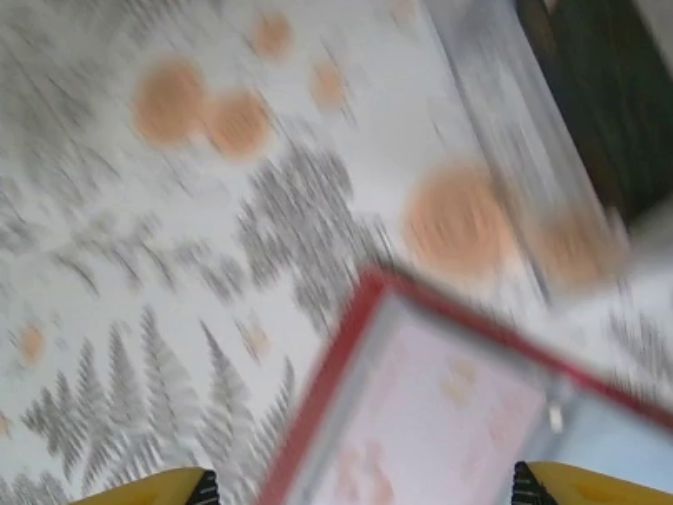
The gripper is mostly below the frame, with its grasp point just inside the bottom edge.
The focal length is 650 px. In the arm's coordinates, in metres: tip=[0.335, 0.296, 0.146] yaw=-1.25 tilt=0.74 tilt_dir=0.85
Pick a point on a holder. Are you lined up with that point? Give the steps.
Holder: pixel (487, 464)
Where the gripper would land if it went straight down: (525, 422)
Error right in the picture ~ -0.013 m
Error up in the picture ~ -0.013 m
Picture right, in the arm's axes = (cos(yaw), sin(yaw)) = (cos(-1.25), sin(-1.25)) = (0.315, -0.949)
Picture up, in the arm's axes = (-sin(yaw), cos(yaw)) = (0.949, 0.315)
Move = error right * picture right + error up * picture up = -0.013 * (0.315, -0.949) + (-0.013) * (0.949, 0.315) = (-0.016, 0.008) m
Target = tip + move = (0.335, 0.296) + (-0.016, 0.008) = (0.319, 0.304) m
Length of the move = sqrt((-0.016)**2 + 0.008**2) = 0.018 m
Lined up (within 0.02 m)? 0.018 < 0.02, so yes
